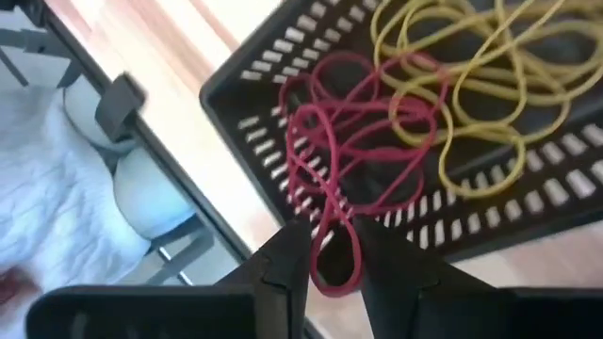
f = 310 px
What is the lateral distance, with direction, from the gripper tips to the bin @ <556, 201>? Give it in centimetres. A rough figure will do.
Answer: Right 7 centimetres
